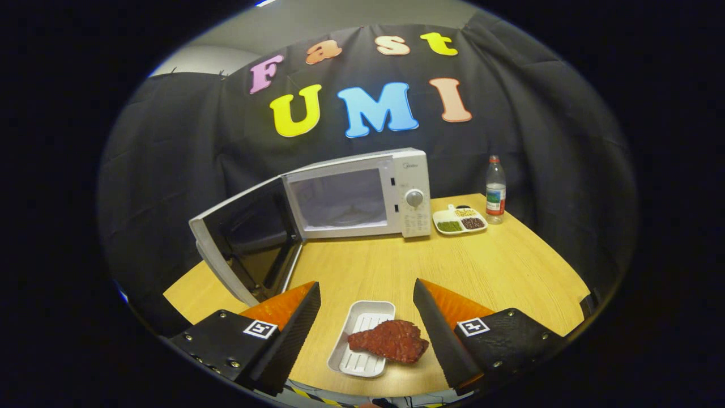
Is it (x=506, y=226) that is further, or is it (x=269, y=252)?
(x=506, y=226)

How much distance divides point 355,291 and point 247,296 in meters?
0.20

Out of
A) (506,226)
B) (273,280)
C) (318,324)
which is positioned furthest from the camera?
(506,226)

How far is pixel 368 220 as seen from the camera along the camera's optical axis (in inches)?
20.99

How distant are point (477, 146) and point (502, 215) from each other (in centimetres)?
46.8

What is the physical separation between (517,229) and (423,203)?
28.9 centimetres

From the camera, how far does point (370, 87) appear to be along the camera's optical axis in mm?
697

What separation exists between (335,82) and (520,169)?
1.02 m

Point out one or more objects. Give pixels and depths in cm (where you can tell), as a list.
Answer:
- wooden table [499, 266]: 29.0 cm
- white ridged tray [361, 361]
- white divided dish [460, 221]: 49.0 cm
- clear plastic bottle [495, 192]
- white microwave [362, 195]: 48.0 cm

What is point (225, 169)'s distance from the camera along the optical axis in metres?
0.88

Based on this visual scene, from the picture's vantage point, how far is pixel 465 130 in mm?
696

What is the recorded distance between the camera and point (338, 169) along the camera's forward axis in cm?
42.9

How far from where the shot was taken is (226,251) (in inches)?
8.04

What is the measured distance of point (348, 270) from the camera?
1.320ft

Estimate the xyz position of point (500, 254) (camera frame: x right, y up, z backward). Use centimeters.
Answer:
(29.1, -10.7, -32.3)

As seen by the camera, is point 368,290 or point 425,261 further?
point 425,261

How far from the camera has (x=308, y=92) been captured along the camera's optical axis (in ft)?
2.41

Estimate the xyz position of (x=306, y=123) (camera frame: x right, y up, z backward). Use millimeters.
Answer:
(-304, 498, -789)
